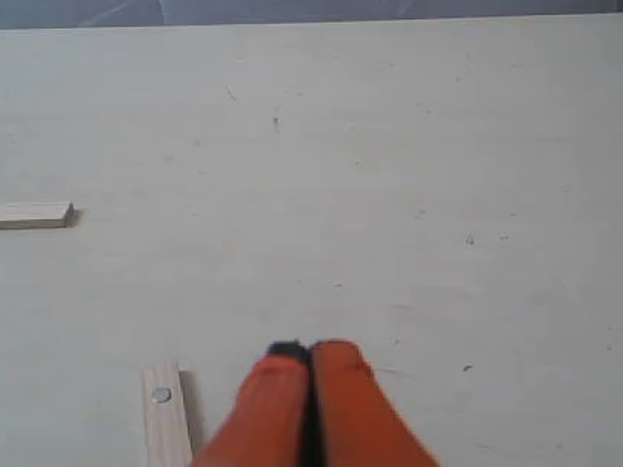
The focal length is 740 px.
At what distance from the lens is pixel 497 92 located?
539 millimetres

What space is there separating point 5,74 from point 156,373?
38.2cm

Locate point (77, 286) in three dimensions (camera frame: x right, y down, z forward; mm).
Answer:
(-126, 28, 401)

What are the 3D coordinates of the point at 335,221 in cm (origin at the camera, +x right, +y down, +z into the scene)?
(1.4, -0.7, 42.9)

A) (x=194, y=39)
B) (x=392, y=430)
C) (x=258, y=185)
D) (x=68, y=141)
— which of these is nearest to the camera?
(x=392, y=430)

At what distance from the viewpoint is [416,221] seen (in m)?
0.425

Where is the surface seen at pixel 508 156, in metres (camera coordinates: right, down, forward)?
(0.126, -0.049, 0.471)

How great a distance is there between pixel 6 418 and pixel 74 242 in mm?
122

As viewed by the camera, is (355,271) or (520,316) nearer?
(520,316)

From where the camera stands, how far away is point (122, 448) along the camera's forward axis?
318 millimetres

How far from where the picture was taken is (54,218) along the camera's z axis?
0.438 meters

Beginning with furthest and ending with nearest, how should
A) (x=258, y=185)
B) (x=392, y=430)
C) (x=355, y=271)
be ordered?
(x=258, y=185)
(x=355, y=271)
(x=392, y=430)

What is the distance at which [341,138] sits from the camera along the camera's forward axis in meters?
0.503

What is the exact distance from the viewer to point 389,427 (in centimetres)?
9.1

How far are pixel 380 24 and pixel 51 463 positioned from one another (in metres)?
0.472

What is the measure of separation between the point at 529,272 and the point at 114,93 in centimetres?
35.4

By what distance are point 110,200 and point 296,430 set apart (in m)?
0.395

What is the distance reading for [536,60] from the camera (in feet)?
1.885

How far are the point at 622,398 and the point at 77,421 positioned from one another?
0.235m

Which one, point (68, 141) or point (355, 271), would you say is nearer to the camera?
point (355, 271)

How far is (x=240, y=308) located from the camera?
14.89 inches

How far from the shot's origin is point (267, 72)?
59.1cm
